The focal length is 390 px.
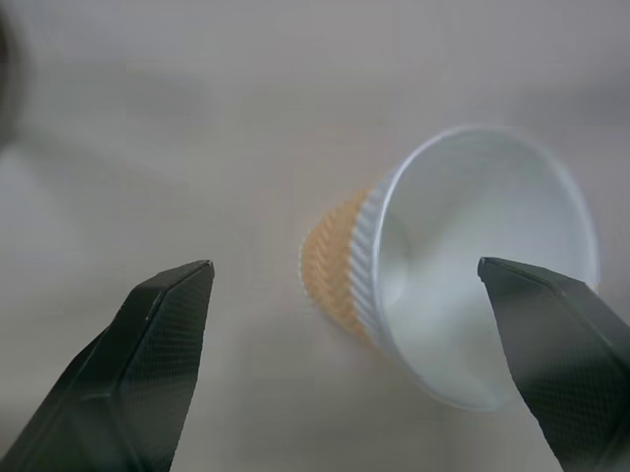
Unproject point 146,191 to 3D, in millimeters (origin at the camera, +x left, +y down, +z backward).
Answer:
(63, -17, -150)

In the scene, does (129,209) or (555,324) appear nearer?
(555,324)

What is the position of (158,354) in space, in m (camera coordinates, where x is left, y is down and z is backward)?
(0.026, 0.021, -0.068)

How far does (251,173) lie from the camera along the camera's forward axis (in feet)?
0.545

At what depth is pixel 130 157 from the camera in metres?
0.149

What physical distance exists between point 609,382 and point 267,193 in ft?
0.436

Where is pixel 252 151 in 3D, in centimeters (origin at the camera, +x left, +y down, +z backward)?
(2.5, -3.6, -16.7)

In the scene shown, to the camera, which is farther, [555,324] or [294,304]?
[294,304]

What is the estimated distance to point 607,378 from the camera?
0.061 meters

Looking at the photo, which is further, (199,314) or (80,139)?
(80,139)

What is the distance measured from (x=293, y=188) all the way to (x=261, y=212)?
19mm

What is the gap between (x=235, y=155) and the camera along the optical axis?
164mm

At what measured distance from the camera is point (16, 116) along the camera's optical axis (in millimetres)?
136

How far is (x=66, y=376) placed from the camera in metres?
0.059

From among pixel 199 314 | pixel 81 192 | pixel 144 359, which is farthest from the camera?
pixel 81 192

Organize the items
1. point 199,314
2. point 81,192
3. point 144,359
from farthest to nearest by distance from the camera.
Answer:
point 81,192 → point 199,314 → point 144,359

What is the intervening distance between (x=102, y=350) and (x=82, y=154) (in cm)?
10.8

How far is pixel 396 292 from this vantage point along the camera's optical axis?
17.4 cm

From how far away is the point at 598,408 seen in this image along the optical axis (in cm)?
6.2

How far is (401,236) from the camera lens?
6.88 inches
